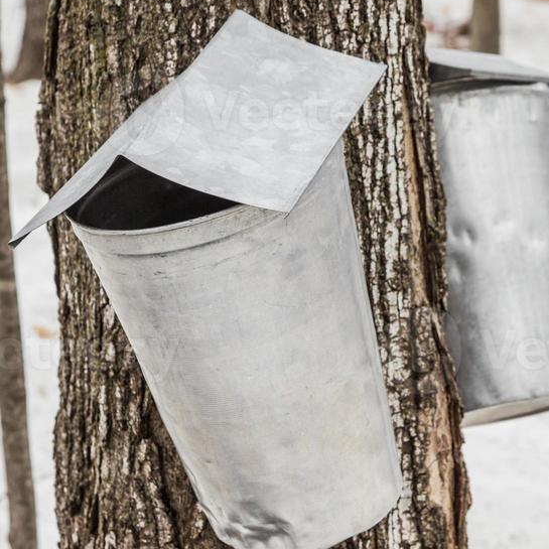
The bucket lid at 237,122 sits 1.08 m from the camera.
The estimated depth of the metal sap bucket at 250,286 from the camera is 1.06 m.
